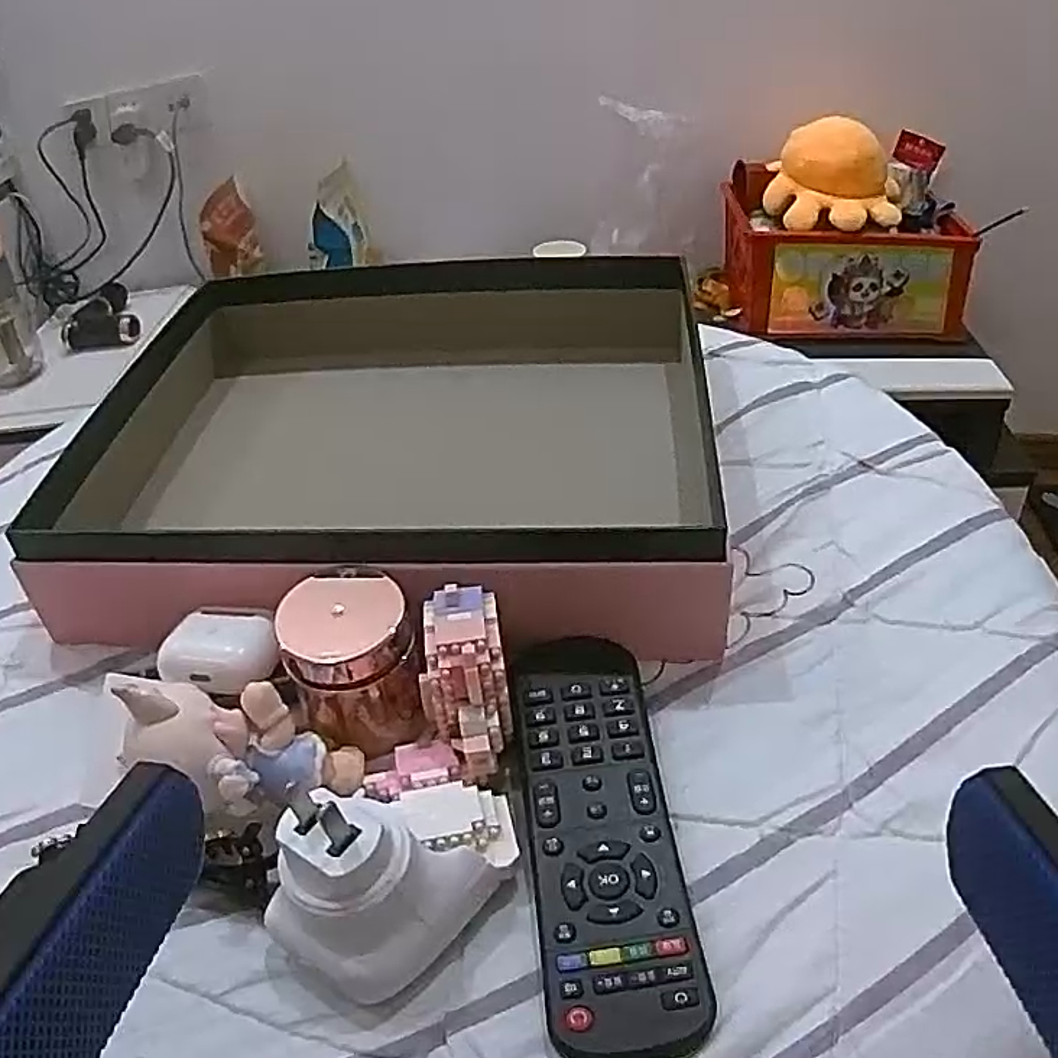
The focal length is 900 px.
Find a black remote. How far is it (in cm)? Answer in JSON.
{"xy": [623, 963], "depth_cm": 22.3}
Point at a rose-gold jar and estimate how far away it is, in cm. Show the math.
Location: (341, 630)
Endpoints: (294, 681), (413, 649)
Apparent size = √((413 - 294)² + (681 - 649)²) = 123 px
Physical size ≈ 4.1 cm
Depth = focal length · physical size / apparent size = 900 · 4.1 / 123 = 30.0 cm
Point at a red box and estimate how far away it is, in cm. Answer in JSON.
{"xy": [904, 285], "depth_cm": 112.1}
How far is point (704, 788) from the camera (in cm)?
27.9
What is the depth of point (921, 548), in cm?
36.3
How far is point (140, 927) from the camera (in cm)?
8.7
